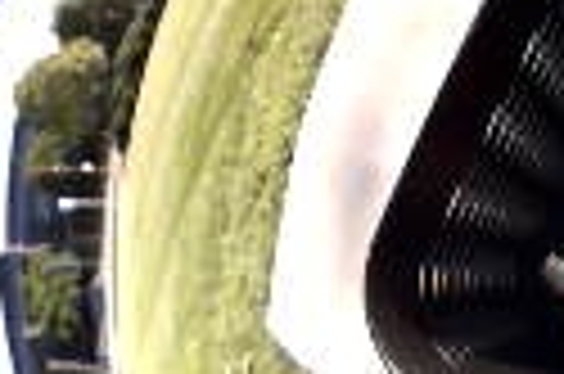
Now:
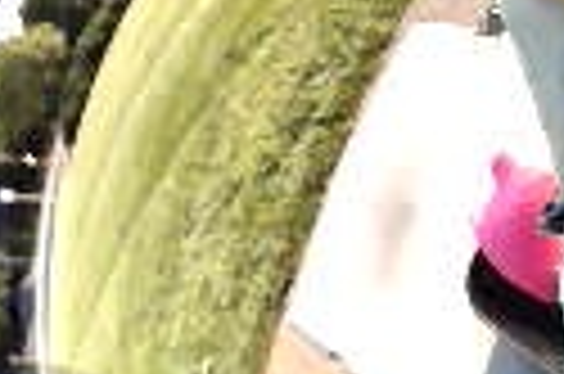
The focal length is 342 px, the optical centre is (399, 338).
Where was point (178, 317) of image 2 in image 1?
[222, 312]
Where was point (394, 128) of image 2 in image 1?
[353, 72]
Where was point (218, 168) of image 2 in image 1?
[247, 160]
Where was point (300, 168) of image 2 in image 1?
hidden
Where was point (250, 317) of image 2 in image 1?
hidden
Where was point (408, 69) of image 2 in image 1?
out of view
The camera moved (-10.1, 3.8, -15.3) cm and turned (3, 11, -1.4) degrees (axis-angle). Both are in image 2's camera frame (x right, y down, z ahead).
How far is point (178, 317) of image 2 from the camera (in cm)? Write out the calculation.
Match in image 1: (222, 312)
Lens distortion: too large to triangulate
Depth by eye ≈ 198.9 cm
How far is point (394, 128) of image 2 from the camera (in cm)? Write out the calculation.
Match in image 1: (353, 72)
Lens distortion: too large to triangulate
Depth by eye ≈ 48.2 cm
